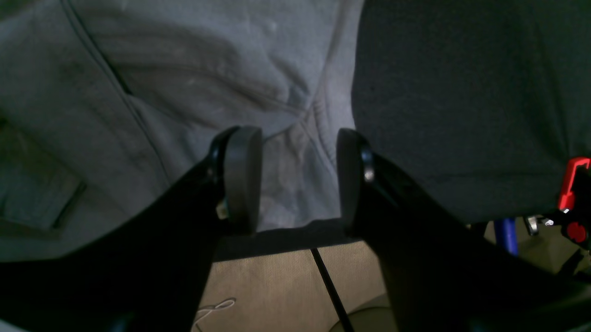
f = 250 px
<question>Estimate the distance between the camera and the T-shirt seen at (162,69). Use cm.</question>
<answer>13.9</answer>
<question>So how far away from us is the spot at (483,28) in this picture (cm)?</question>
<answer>18.7</answer>
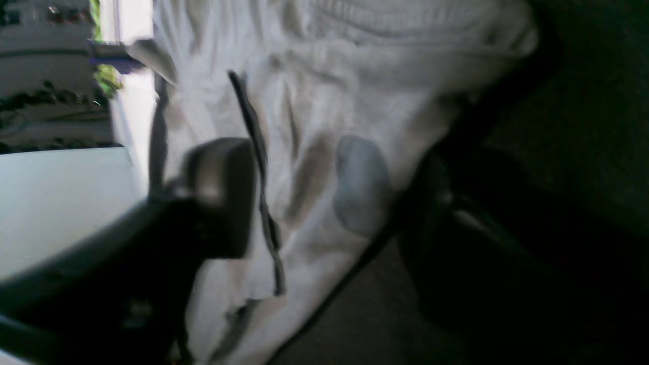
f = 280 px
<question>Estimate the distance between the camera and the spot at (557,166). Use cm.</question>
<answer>8.2</answer>
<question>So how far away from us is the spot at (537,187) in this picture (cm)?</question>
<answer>8.4</answer>
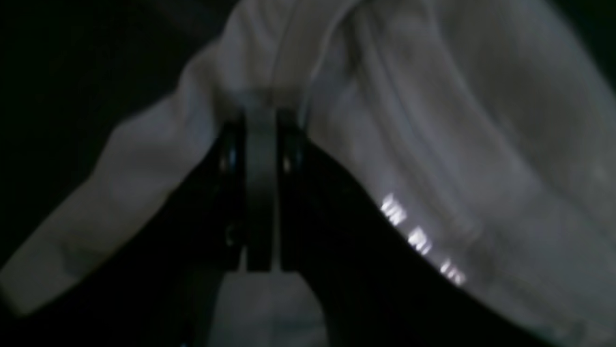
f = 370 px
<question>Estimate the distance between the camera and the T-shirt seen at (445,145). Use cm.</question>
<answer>14.4</answer>
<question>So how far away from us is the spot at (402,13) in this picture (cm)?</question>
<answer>14.0</answer>
